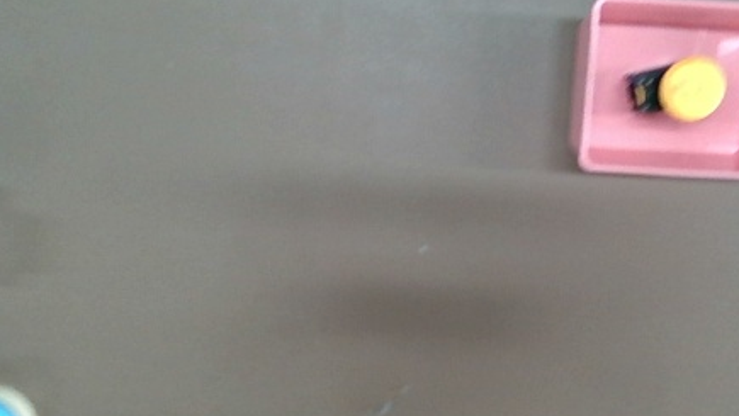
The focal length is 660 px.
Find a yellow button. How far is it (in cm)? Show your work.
Pixel: (695, 84)
Edges: (660, 89), (726, 89)
Size in the image = 726 - 660 = 66 px
Physical size ≈ 4.2 cm
Distance = focal length × physical size / size in the image = 660 × 4.2 / 66 = 42.0 cm
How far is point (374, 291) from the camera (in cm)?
51.0
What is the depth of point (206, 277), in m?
0.507
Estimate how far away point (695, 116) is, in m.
0.407
